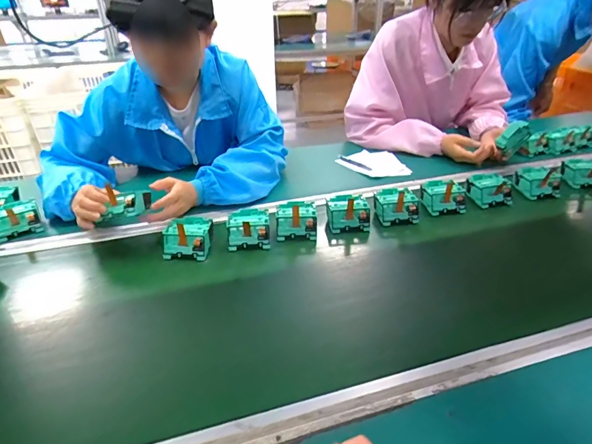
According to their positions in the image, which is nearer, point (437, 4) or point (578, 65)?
point (437, 4)

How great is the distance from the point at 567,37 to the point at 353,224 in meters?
1.13

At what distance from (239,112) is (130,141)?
0.25m

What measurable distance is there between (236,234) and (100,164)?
0.40 meters

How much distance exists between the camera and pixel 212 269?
656 mm

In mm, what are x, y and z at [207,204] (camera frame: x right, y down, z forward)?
(-179, -35, 783)

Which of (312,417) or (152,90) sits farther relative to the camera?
(152,90)

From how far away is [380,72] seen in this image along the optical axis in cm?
102.3

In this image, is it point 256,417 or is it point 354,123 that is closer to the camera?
point 256,417

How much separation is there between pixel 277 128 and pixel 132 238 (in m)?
0.39

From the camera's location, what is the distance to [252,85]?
0.88 meters

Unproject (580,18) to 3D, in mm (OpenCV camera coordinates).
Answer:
(899, -644, 1223)

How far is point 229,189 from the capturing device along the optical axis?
774 millimetres

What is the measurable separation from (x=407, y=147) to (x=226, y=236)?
55.8cm

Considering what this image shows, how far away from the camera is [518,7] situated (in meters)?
1.38

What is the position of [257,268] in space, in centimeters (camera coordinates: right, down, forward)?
(-6.5, 7.8, 65.7)

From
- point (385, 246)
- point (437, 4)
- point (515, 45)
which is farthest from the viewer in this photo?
point (515, 45)

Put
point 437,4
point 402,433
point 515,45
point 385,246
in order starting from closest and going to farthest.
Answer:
point 402,433, point 385,246, point 437,4, point 515,45

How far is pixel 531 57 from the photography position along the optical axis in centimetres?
127.6

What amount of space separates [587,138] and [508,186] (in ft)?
1.34

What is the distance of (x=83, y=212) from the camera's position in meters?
0.64

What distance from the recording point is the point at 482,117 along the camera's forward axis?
1.07 m

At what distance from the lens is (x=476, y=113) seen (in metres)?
1.10
